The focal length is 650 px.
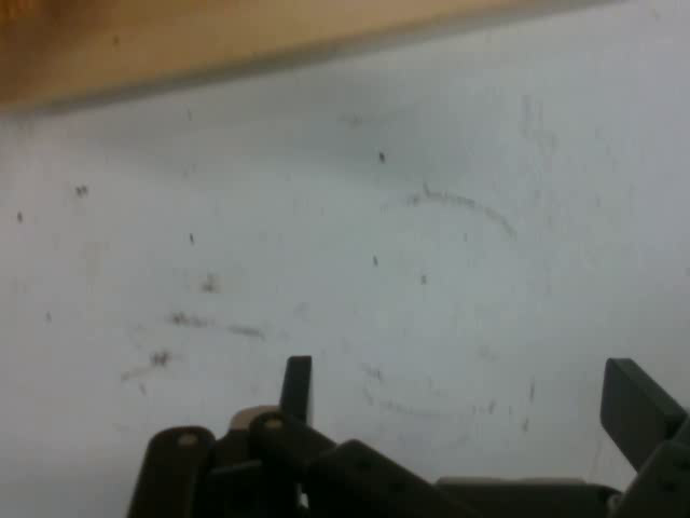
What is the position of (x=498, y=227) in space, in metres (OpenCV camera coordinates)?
(0.072, -0.015, 0.309)

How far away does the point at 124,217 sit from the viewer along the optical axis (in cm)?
31.2

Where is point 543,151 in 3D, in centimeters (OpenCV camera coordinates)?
(9.2, -4.9, 30.3)

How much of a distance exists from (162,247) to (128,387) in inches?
2.86

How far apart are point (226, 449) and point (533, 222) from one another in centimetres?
22.0

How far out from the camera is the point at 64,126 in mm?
307

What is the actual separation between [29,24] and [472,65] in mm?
200

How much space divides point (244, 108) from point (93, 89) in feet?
0.223

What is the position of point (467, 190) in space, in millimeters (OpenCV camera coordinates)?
(57, -32, 307)

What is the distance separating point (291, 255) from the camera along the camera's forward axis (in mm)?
313

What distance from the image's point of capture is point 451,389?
0.321m

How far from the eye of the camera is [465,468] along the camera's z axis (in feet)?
1.078

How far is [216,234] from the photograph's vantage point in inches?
12.29

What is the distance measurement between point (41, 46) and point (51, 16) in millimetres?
14

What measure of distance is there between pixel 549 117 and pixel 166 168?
179mm

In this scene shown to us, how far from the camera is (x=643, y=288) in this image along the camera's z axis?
12.30 inches

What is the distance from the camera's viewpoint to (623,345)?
0.317 meters

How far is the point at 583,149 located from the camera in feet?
0.994
